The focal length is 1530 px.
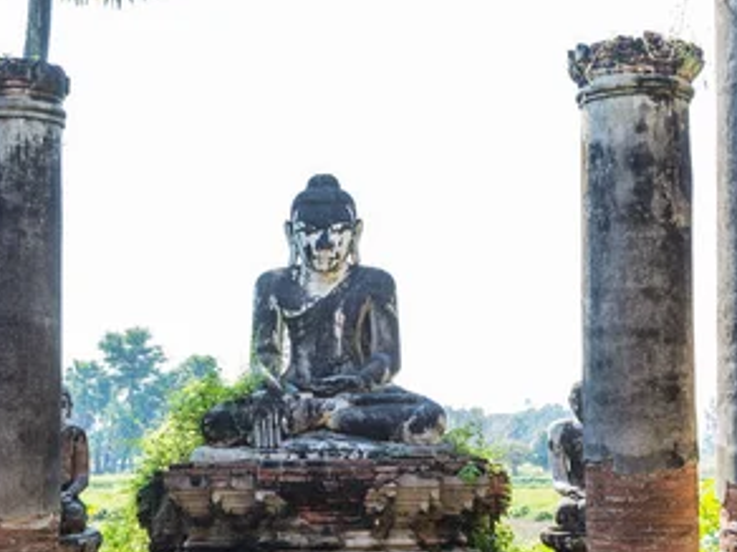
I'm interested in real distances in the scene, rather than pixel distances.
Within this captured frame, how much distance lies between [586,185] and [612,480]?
1989mm

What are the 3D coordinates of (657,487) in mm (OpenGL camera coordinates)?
(1848, -1358, -9875)

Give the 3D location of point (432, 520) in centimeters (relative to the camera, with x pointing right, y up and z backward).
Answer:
(48, -182, -1140)

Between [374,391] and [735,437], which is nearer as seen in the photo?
[735,437]

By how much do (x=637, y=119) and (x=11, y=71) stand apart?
13.7ft

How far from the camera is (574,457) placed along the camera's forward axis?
1204 cm

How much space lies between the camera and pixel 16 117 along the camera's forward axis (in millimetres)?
10229

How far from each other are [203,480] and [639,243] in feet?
11.8

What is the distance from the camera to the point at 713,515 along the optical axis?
16214 mm

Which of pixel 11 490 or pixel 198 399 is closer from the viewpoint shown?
pixel 11 490

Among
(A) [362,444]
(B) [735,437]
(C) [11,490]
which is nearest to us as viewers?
(B) [735,437]

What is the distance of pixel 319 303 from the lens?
529 inches

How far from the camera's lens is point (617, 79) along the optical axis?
10.2 m

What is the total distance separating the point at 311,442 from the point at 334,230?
8.05ft

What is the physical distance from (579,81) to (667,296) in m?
1.57

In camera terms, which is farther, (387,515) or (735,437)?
(387,515)

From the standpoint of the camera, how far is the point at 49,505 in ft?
32.7

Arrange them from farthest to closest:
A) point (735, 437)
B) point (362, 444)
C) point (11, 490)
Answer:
point (362, 444) → point (11, 490) → point (735, 437)

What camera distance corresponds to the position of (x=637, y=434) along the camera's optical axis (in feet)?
32.5

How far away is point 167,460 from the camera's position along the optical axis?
499 inches

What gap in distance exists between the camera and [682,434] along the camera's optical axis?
9.95m

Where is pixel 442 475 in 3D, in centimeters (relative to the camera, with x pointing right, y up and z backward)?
(55, -147, -1133)

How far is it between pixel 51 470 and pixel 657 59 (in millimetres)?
4835
